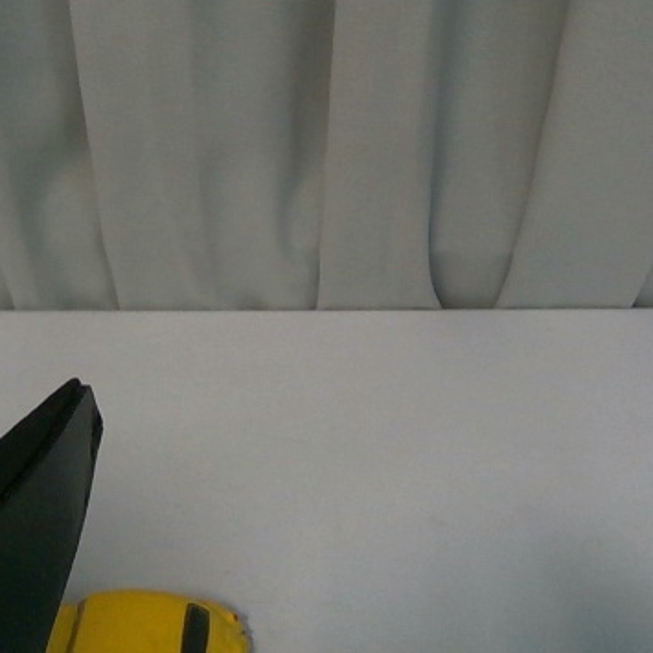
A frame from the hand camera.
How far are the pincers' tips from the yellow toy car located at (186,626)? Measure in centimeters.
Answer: 25.9 cm
